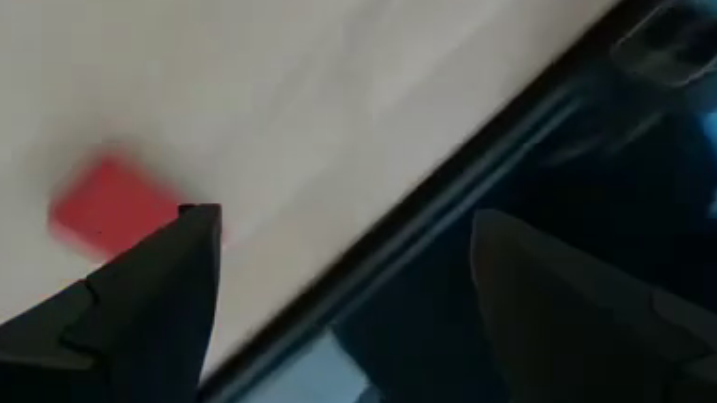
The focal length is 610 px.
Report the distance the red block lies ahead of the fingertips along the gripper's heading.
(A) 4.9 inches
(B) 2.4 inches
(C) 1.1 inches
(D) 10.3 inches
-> A
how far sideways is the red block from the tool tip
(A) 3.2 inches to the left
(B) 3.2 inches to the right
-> A
